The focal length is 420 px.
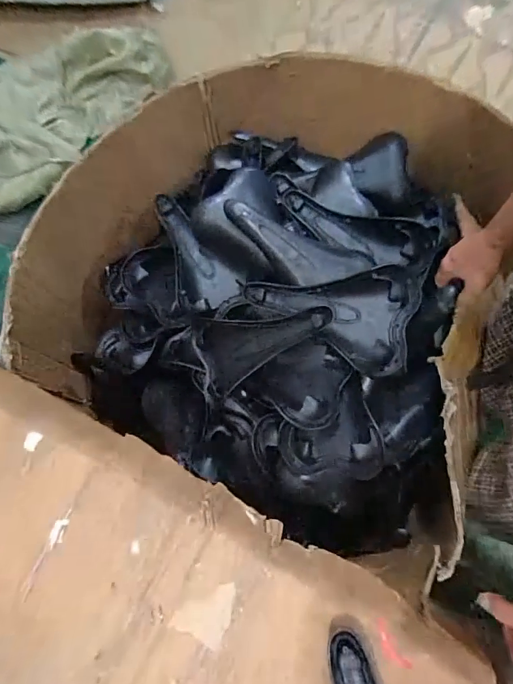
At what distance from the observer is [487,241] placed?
0.513 metres

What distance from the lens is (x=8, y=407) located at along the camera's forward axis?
0.491 m

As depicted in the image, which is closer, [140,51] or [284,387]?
[284,387]

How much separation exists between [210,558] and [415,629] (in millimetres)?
223

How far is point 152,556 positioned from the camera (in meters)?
0.446

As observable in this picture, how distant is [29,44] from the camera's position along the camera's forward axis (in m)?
1.494

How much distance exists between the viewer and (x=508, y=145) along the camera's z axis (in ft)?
2.845

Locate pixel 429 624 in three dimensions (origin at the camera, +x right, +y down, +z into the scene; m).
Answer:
(0.182, 0.297, 0.442)

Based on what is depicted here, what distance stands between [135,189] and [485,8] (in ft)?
5.367

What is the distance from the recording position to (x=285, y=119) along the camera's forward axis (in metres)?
0.908

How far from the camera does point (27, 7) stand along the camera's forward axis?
1.398 metres

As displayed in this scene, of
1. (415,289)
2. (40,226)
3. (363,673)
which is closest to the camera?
(363,673)

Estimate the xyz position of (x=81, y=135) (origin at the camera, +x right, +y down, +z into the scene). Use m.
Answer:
(-0.551, -0.652, 1.326)

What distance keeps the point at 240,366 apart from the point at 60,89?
1244 millimetres

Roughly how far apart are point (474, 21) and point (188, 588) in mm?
2023

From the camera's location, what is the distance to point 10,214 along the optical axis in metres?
1.308

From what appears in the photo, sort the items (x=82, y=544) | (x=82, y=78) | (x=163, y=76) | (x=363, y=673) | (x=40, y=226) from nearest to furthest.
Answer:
(x=363, y=673) < (x=82, y=544) < (x=40, y=226) < (x=82, y=78) < (x=163, y=76)

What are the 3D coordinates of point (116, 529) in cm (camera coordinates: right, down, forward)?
(-15.2, 20.3, 45.6)

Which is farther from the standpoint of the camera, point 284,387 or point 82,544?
point 284,387

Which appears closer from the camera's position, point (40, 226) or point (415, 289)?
point (415, 289)

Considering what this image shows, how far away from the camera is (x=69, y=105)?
1.327 meters

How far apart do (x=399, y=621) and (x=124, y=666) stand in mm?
282

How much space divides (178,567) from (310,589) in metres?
0.139
